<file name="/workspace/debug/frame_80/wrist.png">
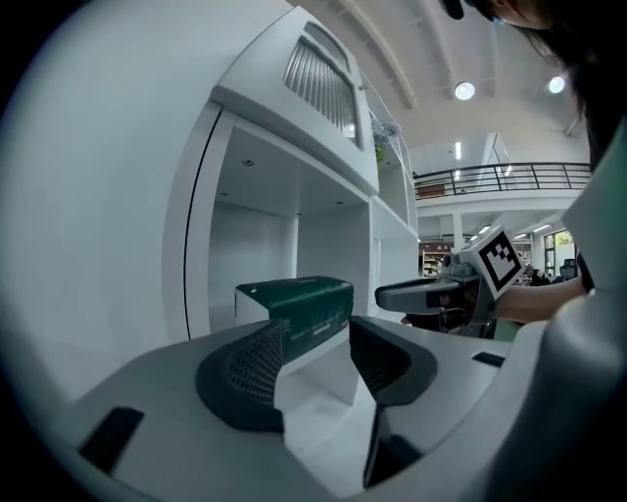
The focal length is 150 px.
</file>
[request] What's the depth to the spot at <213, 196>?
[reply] Looks like 97 millimeters.
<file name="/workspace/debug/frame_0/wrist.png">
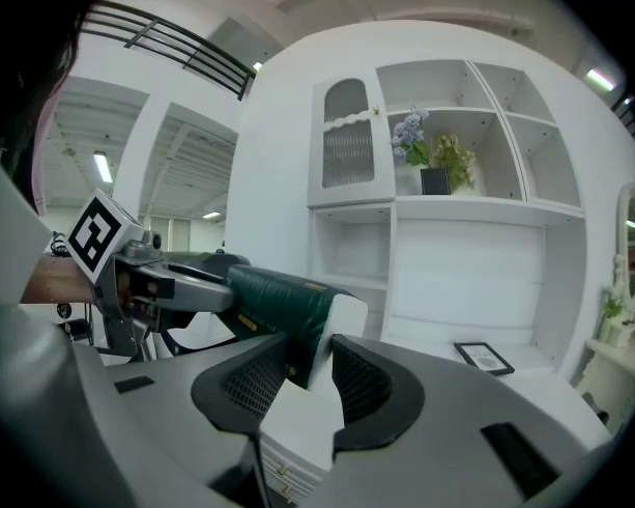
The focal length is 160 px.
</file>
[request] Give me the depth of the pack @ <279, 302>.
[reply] 112 millimeters, roughly.
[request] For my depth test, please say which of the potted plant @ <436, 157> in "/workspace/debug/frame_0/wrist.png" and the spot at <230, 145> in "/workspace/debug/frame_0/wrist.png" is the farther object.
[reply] the spot at <230, 145> in "/workspace/debug/frame_0/wrist.png"
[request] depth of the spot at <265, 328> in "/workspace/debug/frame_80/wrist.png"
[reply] I'd estimate 78 millimeters.
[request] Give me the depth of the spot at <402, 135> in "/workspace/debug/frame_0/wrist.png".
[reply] Looks like 372 millimeters.
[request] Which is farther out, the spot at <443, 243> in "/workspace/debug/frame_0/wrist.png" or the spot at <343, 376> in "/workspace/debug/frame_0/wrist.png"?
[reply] My answer is the spot at <443, 243> in "/workspace/debug/frame_0/wrist.png".
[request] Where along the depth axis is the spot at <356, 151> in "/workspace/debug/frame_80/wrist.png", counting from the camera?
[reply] Its depth is about 216 millimeters.
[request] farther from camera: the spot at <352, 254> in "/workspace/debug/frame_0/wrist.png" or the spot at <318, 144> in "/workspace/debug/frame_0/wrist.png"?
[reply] The spot at <352, 254> in "/workspace/debug/frame_0/wrist.png" is deeper.
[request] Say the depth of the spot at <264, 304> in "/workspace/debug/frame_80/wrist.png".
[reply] 128 millimeters.
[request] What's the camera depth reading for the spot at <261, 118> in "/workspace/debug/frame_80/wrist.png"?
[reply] Looks like 110 millimeters.
